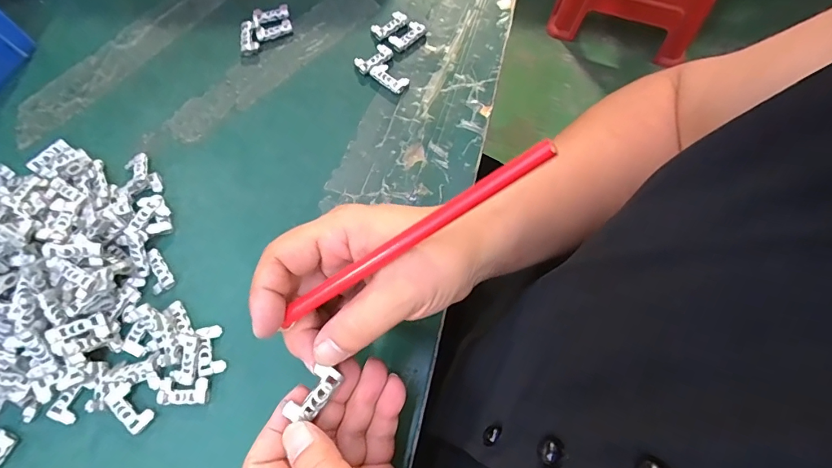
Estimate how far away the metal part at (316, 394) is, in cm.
20.9
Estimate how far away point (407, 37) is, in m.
0.357
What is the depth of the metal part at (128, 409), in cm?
26.8
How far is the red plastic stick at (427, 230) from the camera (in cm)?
20.0
